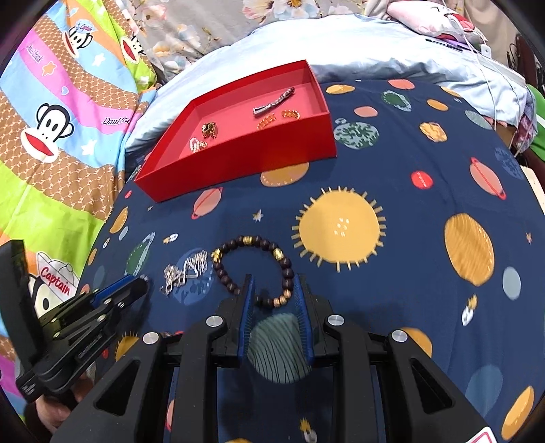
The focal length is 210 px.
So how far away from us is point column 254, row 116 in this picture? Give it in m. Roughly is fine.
Approx. 0.29 meters
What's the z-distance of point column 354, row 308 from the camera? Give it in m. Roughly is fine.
Approx. 0.12 meters
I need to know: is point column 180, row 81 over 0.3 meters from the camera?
Yes
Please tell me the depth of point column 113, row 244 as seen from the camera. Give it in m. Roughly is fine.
Approx. 0.26 meters
